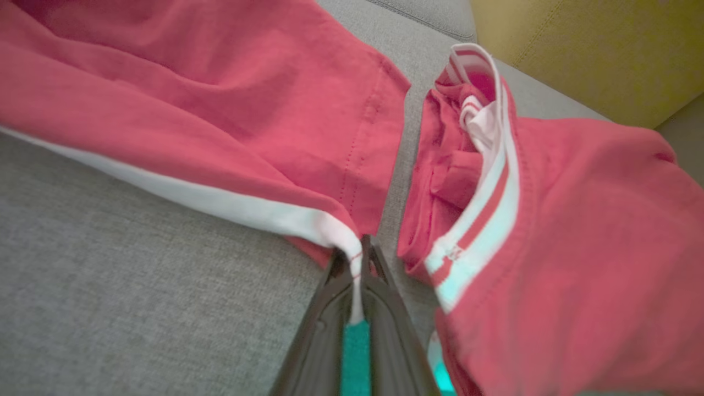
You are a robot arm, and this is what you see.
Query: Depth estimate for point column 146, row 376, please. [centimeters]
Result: Along the camera's viewing axis, point column 146, row 376 is 7.2 centimeters out.
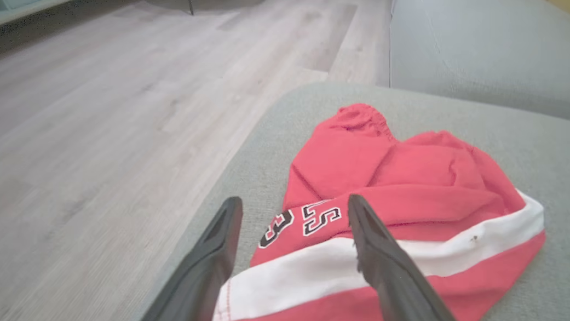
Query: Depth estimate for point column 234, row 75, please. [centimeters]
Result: Along the camera's viewing axis, point column 234, row 75 is 119.2 centimeters out.
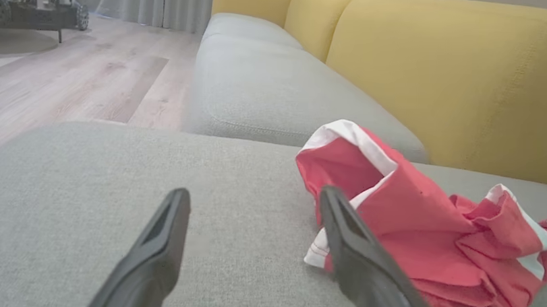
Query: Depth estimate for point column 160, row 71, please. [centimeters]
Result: Along the camera's viewing axis, point column 160, row 71 is 203.1 centimeters out.
